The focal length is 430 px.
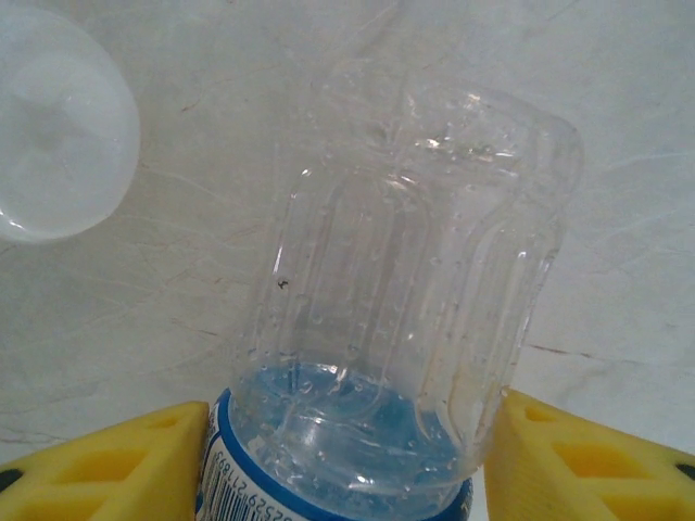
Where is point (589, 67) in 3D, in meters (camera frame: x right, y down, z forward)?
(0.073, -0.057, 0.124)

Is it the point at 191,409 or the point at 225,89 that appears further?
the point at 225,89

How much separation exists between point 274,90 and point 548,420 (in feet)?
0.39

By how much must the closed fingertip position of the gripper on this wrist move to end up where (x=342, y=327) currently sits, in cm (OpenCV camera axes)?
(0.0, -1.5, 3.9)

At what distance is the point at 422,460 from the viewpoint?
0.272ft

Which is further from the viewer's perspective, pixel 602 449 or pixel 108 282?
pixel 108 282

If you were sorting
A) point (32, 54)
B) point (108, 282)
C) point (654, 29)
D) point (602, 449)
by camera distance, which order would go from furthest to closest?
point (108, 282)
point (654, 29)
point (32, 54)
point (602, 449)

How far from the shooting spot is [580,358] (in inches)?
5.06

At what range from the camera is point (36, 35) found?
95 millimetres

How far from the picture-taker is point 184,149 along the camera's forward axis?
5.54 inches

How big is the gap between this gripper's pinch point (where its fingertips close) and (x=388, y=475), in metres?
0.02

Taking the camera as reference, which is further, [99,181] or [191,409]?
[99,181]

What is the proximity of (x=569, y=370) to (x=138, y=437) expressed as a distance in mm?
119

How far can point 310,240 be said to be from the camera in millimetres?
134

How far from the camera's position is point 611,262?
126 millimetres

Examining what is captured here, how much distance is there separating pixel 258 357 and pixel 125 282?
0.05 meters

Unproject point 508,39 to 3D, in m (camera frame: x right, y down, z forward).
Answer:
(0.050, -0.067, 0.127)

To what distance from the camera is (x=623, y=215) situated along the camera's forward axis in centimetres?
12.5

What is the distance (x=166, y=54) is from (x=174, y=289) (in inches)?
3.07

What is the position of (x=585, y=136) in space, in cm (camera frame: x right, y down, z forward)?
(7.2, -3.7, 12.5)

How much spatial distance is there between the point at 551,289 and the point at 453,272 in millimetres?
31

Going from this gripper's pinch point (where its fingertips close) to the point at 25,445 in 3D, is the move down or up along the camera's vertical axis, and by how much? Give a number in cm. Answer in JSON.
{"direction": "down", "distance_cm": 3.2}

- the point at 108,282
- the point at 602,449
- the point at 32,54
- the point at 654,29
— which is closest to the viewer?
the point at 602,449

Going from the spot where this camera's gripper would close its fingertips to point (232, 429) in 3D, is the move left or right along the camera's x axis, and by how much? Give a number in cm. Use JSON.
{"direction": "left", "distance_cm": 2.2}

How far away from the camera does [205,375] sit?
0.14 metres

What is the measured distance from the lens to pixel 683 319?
0.12 metres

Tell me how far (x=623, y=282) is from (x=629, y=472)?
7.8cm
